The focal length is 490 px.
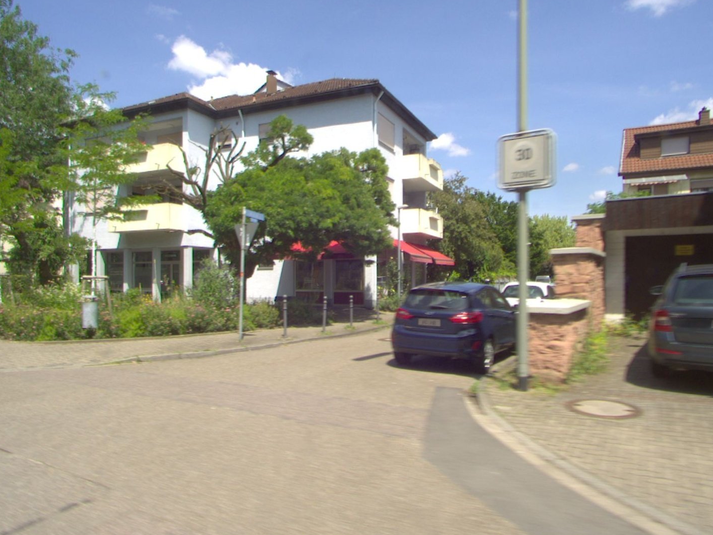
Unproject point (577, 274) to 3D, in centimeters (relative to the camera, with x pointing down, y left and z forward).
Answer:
(11, -381, 854)

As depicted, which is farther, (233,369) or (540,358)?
(233,369)

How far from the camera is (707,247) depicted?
33.2 ft

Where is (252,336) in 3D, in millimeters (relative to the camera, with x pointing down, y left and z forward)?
(1724, 2702, 12696)

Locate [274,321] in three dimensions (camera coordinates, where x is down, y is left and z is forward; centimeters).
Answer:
(156, 245, 1472)

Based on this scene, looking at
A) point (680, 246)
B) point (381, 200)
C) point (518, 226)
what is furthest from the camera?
point (518, 226)

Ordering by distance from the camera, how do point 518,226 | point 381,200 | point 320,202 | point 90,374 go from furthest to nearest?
point 518,226 > point 381,200 > point 320,202 > point 90,374

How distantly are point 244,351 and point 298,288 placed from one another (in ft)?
45.0

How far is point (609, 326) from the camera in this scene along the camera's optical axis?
10.1m

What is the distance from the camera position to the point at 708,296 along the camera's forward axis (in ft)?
22.1

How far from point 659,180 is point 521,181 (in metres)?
26.6

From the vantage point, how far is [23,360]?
921cm

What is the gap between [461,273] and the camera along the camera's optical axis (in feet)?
109

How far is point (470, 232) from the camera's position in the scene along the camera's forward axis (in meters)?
29.4

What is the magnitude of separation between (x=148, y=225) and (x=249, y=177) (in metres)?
11.6

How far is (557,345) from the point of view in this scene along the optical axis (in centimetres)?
664

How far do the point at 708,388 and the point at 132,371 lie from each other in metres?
8.58

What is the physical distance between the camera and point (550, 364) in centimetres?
670

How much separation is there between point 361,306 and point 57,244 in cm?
1338

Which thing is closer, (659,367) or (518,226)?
(659,367)

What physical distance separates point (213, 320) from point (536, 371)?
891 cm

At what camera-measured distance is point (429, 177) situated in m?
27.0

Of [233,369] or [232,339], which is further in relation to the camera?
[232,339]
